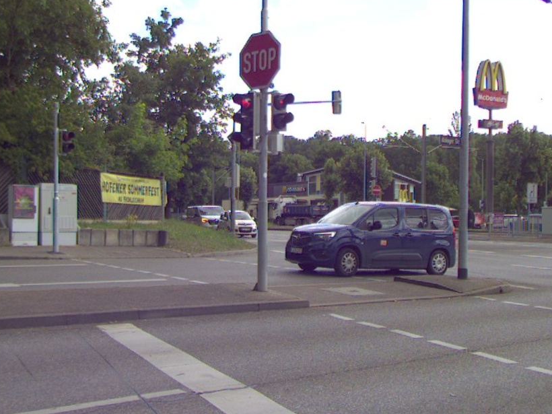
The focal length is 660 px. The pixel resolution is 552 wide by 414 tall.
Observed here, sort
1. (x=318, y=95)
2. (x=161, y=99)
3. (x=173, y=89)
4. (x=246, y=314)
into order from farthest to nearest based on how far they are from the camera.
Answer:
1. (x=173, y=89)
2. (x=161, y=99)
3. (x=318, y=95)
4. (x=246, y=314)

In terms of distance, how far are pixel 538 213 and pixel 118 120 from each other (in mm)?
24056

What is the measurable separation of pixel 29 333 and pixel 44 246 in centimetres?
1151

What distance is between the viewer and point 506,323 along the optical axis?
371 inches

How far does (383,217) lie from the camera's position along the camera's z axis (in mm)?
15993

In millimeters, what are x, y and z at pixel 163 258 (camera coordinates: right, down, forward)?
(-2958, 1302, 17119)

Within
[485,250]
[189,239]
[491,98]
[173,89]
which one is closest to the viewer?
[189,239]

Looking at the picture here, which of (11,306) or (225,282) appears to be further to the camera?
(225,282)

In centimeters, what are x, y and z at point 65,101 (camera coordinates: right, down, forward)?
(-748, -360, 2309)

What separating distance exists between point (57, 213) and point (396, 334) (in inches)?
552

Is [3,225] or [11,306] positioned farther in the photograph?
[3,225]

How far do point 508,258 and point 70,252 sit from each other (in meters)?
13.1

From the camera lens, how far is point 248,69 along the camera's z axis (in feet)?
36.2

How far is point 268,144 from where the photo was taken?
11076 millimetres

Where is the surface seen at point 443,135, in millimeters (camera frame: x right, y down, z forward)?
(3489, -1436, 14186)

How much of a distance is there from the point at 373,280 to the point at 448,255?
4.23 meters

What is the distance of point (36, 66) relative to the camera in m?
24.5

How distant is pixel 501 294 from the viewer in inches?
499

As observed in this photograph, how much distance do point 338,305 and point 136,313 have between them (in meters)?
3.40

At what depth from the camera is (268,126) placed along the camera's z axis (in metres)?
10.8

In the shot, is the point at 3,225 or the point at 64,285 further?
the point at 3,225

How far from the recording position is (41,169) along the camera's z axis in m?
19.9

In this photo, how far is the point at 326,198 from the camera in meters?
77.1
